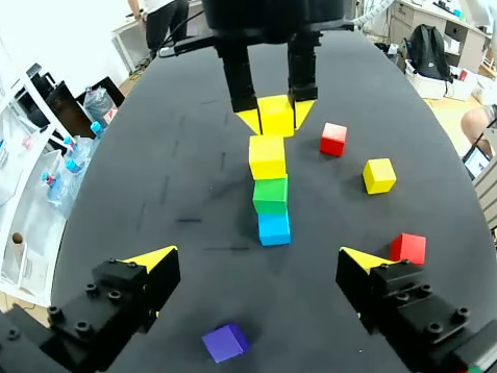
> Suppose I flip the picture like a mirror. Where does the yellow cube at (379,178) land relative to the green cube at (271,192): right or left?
Left
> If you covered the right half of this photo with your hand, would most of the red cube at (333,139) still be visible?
No
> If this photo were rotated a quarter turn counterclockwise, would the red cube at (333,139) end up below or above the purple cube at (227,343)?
Above
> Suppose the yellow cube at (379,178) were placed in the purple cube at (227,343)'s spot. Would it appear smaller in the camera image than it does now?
No
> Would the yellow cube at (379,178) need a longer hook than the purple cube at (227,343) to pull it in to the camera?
Yes
